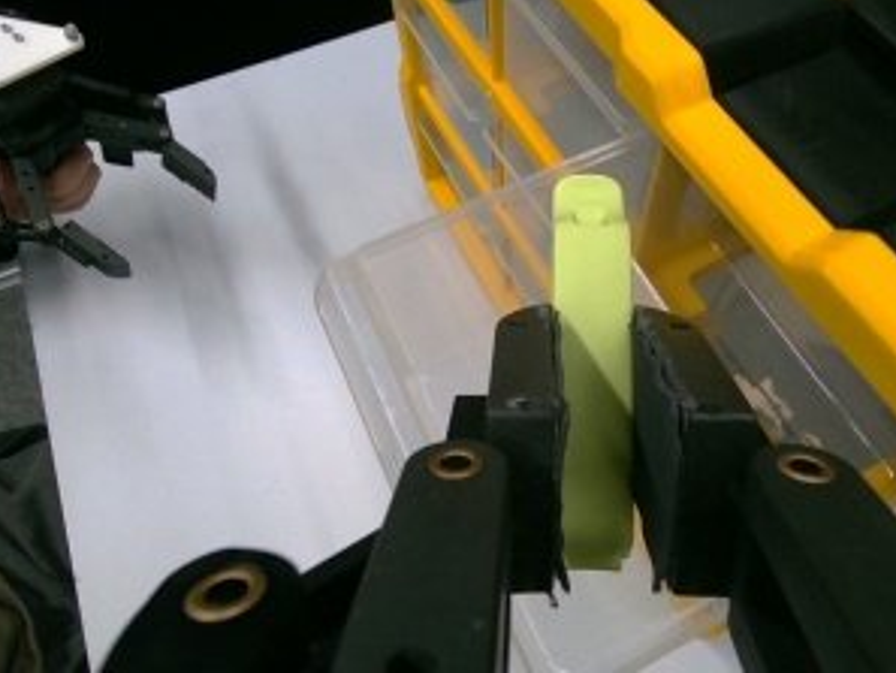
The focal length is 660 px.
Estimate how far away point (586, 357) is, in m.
0.089
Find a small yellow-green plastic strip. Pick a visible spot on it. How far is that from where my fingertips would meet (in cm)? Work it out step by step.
Where the fingertips would meet: pixel (579, 348), depth ≈ 11.2 cm
Small yellow-green plastic strip: pixel (592, 227), depth ≈ 9.3 cm
Forward = object depth − fingertip depth = 9.3 − 11.2 = -1.9 cm
Right of the fingertips ≈ 0.0 cm
Down from the fingertips ≈ -1.8 cm
Total distance = √(forward² + right² + down²) = √((-1.9)² + 0.0² + (-1.8)²) = 2.6 cm
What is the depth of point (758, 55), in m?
0.183
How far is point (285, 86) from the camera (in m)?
0.622
